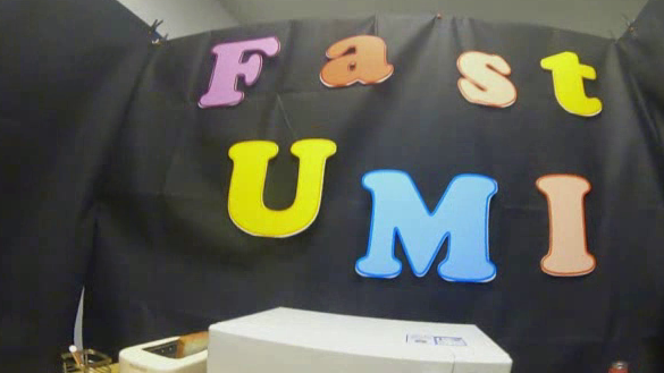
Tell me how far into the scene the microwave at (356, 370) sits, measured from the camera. About 37.9 cm.
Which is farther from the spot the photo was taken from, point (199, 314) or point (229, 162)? Point (229, 162), it's more distant.
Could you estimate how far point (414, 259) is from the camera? Looks like 85.6 cm.
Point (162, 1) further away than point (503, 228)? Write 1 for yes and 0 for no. 1
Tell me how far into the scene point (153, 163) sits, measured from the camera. The depth is 106.5 cm.
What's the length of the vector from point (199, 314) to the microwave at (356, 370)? Roughly 65.0 cm in a straight line.
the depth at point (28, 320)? Looks like 72.0 cm.
